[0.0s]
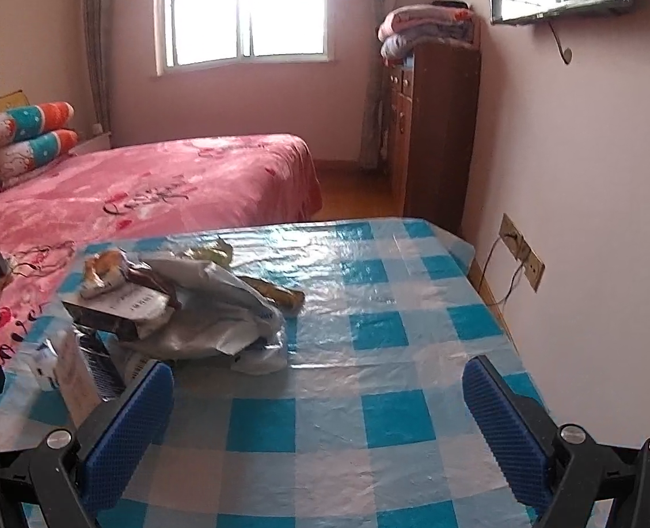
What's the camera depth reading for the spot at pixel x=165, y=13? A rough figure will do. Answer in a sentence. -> The z-distance from the camera to the spot at pixel x=165, y=13 is 2.2 m.
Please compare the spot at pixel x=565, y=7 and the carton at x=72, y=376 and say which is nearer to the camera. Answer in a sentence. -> Between the spot at pixel x=565, y=7 and the carton at x=72, y=376, the one that comes first in depth is the carton at x=72, y=376.
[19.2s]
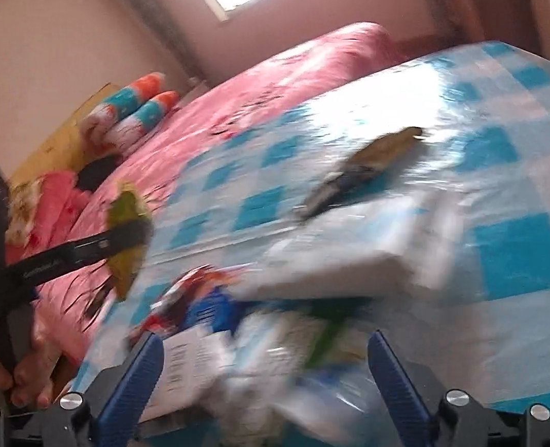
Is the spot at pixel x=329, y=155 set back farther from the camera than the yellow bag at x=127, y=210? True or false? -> True
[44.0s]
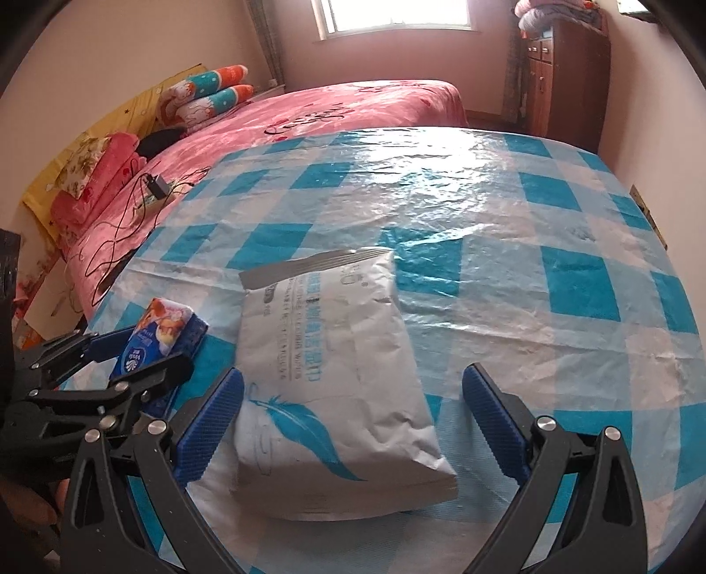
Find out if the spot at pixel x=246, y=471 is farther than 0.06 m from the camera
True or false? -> True
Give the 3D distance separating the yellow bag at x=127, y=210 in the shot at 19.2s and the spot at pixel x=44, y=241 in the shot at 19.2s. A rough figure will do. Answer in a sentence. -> The distance from the yellow bag at x=127, y=210 in the shot at 19.2s to the spot at pixel x=44, y=241 in the shot at 19.2s is 1.6 m.
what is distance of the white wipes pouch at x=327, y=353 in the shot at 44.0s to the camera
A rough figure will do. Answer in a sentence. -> From the lens, the white wipes pouch at x=327, y=353 in the shot at 44.0s is about 0.1 m away.
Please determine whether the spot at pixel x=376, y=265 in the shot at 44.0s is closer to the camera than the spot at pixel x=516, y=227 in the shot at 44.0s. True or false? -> True
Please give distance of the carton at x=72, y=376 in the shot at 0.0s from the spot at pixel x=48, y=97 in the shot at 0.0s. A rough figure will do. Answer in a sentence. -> From the carton at x=72, y=376 in the shot at 0.0s to the spot at pixel x=48, y=97 in the shot at 0.0s it is 3.0 m.
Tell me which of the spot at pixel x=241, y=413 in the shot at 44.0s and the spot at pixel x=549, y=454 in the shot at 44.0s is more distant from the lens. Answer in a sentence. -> Between the spot at pixel x=549, y=454 in the shot at 44.0s and the spot at pixel x=241, y=413 in the shot at 44.0s, the one that lies farther from the camera is the spot at pixel x=241, y=413 in the shot at 44.0s.
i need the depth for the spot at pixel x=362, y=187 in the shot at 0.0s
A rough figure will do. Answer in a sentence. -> The distance from the camera to the spot at pixel x=362, y=187 in the shot at 0.0s comes out to 2.4 m.
